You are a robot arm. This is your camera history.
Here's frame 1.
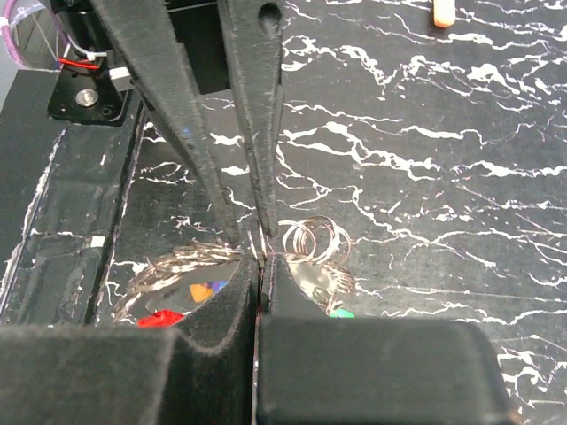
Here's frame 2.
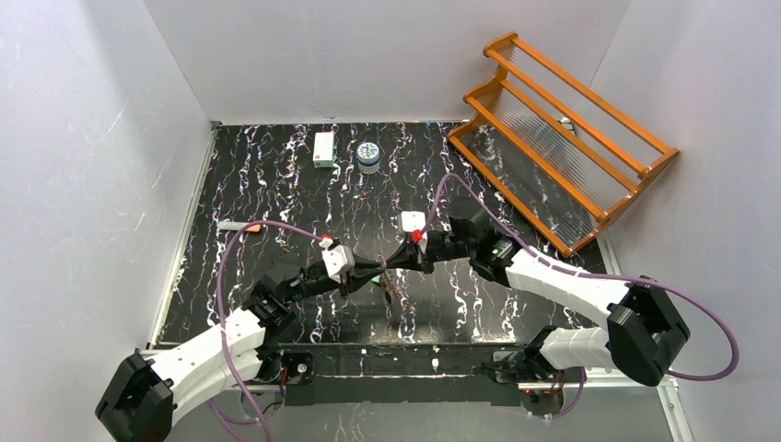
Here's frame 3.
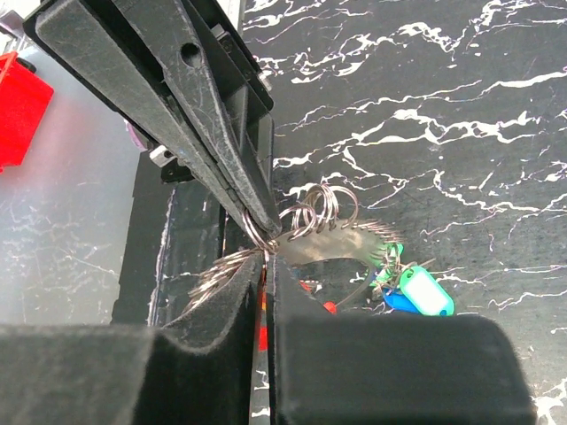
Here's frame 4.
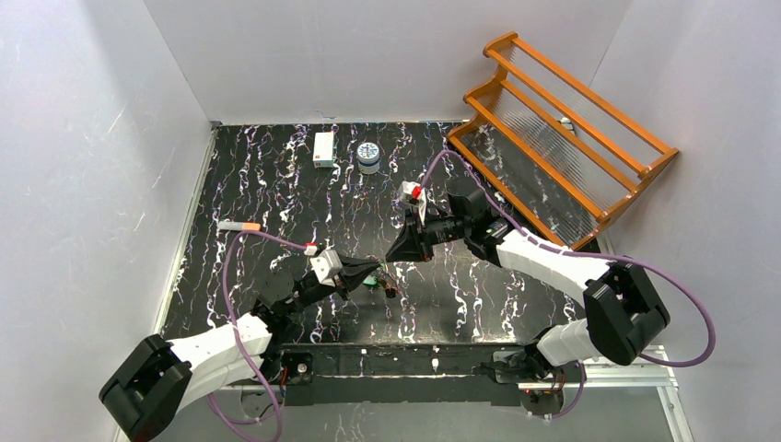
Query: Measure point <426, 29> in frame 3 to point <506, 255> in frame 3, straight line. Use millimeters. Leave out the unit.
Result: 243
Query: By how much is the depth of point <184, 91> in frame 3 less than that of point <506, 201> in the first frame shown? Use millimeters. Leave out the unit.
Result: 207
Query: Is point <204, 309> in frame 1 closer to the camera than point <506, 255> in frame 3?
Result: Yes.
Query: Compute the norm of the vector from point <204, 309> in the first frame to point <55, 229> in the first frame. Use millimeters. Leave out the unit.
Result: 288
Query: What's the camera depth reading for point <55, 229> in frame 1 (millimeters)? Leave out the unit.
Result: 319
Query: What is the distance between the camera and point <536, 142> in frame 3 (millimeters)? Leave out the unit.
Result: 300
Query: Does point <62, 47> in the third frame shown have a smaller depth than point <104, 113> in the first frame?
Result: Yes.
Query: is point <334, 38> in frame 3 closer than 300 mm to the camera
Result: No.
